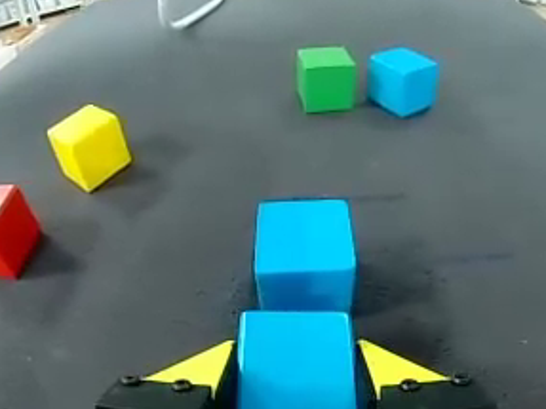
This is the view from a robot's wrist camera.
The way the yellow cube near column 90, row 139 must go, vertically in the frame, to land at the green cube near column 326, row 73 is up.
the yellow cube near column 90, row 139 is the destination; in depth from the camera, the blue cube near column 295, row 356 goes farther
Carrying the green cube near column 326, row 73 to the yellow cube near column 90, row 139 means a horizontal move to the left in the frame.
